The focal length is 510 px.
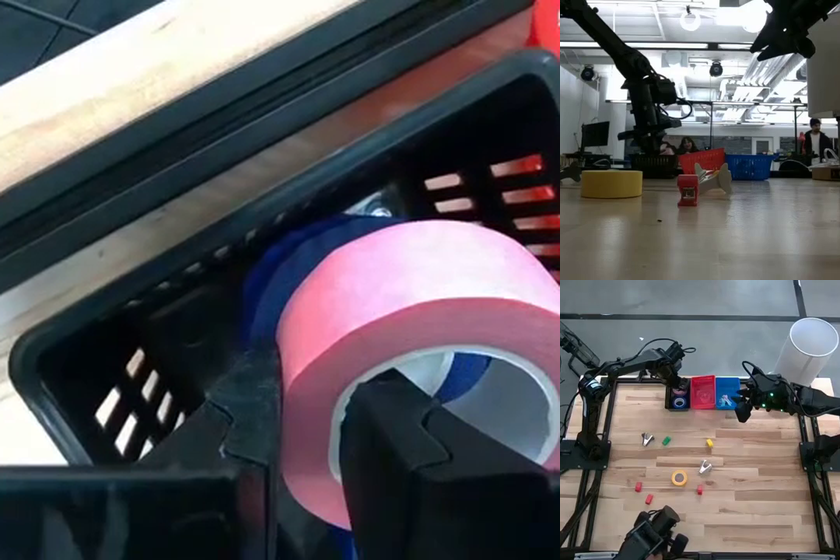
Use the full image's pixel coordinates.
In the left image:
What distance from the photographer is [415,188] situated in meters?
0.145

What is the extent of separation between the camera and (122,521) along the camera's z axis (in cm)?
3.5

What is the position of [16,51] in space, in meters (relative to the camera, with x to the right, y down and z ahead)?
(-0.215, -0.186, 0.400)

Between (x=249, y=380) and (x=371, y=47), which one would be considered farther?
(x=371, y=47)

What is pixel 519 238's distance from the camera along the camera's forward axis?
12.4 centimetres

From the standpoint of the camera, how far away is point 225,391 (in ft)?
0.260

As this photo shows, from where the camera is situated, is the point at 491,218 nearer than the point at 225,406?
No

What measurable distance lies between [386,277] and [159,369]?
3.10 inches

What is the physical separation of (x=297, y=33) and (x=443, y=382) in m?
0.085

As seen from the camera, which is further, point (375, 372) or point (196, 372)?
point (196, 372)

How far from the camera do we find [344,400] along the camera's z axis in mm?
88

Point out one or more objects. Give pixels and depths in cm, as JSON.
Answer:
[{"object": "pink tape roll", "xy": [442, 334], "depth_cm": 8.0}]

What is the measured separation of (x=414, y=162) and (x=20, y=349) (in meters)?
0.108

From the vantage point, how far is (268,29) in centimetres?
12.9

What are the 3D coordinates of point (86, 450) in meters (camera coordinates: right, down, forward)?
(-0.034, 0.030, 0.087)

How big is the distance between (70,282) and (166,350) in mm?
32

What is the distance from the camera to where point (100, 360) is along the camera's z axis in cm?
10.3

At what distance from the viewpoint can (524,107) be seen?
101 mm
